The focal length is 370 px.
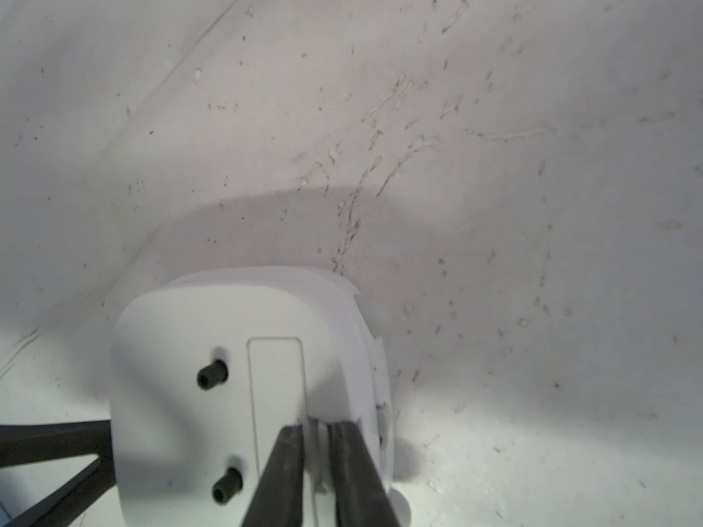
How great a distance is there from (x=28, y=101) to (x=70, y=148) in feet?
0.14

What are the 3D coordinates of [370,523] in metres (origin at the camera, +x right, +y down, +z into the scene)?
(0.003, 0.041, 0.067)

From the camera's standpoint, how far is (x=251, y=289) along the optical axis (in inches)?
4.00

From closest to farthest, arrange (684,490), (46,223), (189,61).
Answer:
1. (684,490)
2. (189,61)
3. (46,223)

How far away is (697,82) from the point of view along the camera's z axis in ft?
0.34

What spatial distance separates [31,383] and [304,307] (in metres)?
0.19

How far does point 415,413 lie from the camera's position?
13.3cm

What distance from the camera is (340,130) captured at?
130 mm

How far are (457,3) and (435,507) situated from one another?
0.15 meters

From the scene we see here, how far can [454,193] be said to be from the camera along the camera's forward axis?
0.12 metres

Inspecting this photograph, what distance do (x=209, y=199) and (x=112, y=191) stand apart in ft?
0.19

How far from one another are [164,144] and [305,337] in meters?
0.11

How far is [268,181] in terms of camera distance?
140 millimetres

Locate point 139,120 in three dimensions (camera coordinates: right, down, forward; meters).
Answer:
(-0.098, -0.061, 0.155)

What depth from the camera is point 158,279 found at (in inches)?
6.25

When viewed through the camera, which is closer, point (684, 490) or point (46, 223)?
point (684, 490)

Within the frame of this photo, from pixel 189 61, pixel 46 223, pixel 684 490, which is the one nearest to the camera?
pixel 684 490

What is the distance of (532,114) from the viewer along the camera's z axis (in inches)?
4.50

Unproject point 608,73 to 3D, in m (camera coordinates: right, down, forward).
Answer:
(0.072, -0.051, 0.108)

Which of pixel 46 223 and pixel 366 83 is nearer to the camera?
pixel 366 83

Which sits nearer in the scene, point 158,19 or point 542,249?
point 542,249

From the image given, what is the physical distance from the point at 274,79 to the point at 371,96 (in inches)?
1.57

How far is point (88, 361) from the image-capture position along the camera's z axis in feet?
0.57
